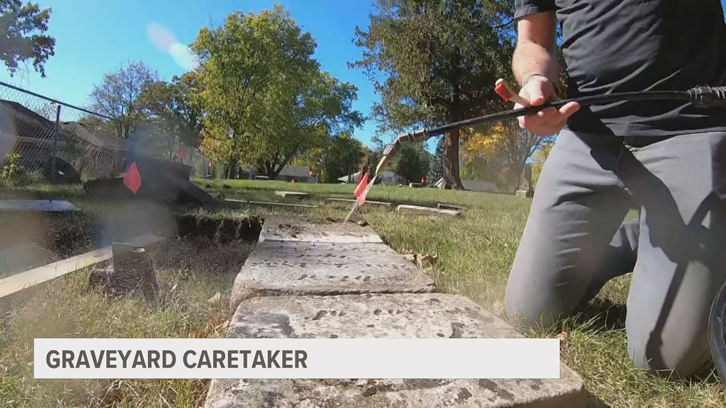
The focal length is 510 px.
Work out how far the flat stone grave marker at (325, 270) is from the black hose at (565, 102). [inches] 30.5
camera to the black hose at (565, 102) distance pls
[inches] 40.0
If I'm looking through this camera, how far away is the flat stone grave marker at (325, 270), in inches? 57.0
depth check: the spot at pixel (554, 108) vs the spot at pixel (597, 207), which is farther spot at pixel (597, 207)
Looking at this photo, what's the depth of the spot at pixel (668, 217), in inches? 45.5
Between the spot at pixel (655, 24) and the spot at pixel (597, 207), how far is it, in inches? 18.3
